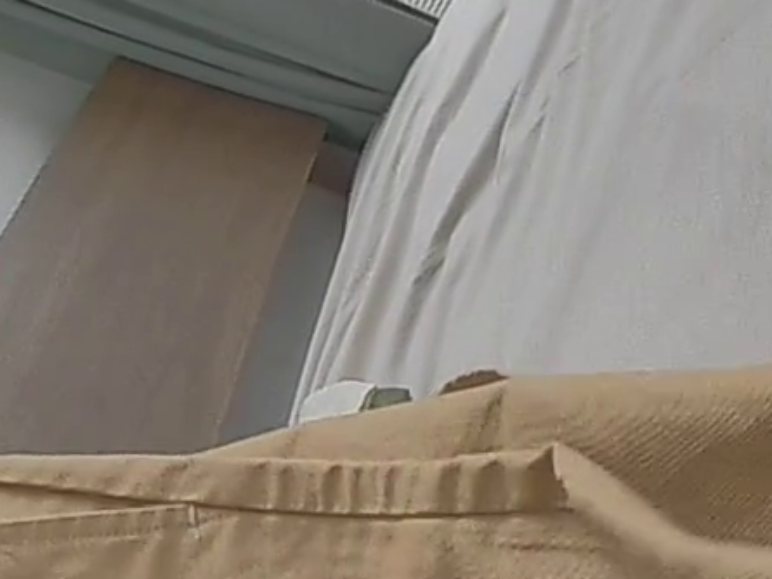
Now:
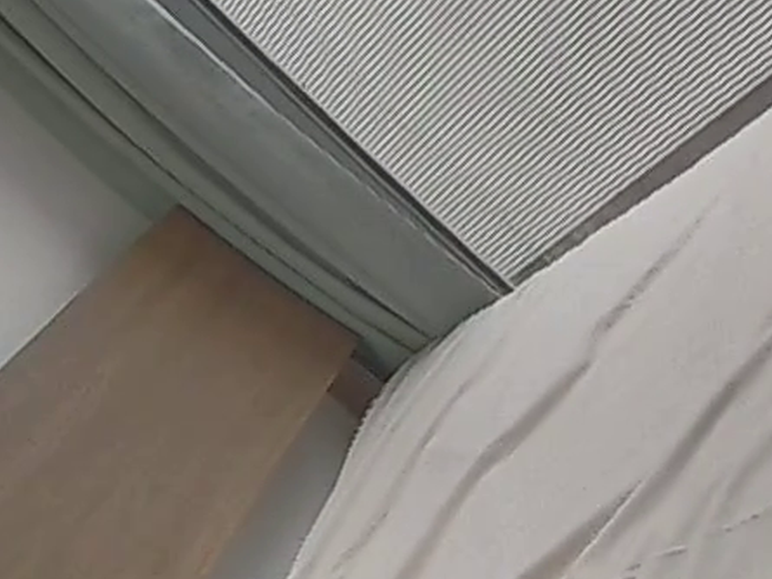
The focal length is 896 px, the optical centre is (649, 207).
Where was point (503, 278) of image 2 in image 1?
[436, 12]
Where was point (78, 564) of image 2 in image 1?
[116, 395]
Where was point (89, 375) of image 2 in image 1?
[75, 228]
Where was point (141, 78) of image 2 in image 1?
out of view
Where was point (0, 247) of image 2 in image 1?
out of view
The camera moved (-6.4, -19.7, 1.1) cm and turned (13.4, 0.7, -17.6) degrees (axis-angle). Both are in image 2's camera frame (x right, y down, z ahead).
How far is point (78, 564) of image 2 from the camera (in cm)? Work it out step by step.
Same point in image 1: (116, 395)
Lens distortion: too large to triangulate
Depth by eye ≈ 97.6 cm
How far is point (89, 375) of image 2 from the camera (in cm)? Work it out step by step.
Same point in image 1: (75, 228)
Lens distortion: too large to triangulate
Depth by eye ≈ 113.7 cm
